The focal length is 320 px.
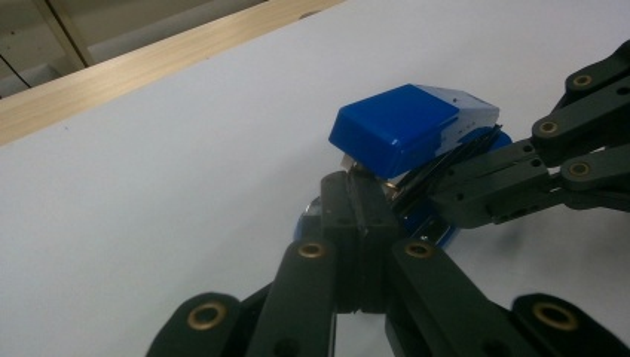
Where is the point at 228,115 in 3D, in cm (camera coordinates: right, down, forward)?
(-5.8, -4.2, 21.2)

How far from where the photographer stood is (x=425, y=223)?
0.13 meters

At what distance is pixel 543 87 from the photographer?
0.764 ft

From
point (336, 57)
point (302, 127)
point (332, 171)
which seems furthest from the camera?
point (336, 57)

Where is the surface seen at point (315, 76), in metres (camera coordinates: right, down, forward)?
(0.000, -0.077, 0.242)

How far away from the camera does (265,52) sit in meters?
0.26

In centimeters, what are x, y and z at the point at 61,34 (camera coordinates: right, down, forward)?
(-83.9, -47.6, 105.8)

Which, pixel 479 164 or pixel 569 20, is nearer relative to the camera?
pixel 479 164

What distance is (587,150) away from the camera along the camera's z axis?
0.12 metres

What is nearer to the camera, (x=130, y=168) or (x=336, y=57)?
(x=130, y=168)

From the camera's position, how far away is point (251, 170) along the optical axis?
18.1cm

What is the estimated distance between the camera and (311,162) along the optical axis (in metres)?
0.18

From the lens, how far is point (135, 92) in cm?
22.8

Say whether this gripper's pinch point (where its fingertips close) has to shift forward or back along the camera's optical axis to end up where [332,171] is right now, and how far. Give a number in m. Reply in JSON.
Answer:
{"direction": "forward", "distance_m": 0.068}

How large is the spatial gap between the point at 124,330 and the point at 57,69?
1336 millimetres

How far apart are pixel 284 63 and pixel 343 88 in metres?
0.06

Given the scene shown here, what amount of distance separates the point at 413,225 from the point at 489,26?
0.26 m

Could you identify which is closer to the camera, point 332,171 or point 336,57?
point 332,171

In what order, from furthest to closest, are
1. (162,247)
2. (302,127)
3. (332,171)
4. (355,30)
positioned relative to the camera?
(355,30)
(302,127)
(332,171)
(162,247)

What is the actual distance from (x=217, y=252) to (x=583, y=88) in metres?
0.16

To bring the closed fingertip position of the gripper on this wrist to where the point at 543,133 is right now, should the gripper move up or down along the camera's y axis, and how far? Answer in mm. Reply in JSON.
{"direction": "up", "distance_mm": 23}

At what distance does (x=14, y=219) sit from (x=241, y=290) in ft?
0.41

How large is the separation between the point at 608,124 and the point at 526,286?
0.235 ft

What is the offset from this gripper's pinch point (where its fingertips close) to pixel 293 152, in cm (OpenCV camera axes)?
(-2.2, -2.3, 7.7)

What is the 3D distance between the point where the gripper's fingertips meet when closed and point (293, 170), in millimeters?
72

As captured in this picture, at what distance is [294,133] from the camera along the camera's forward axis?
0.20 m

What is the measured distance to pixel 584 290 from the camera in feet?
0.45
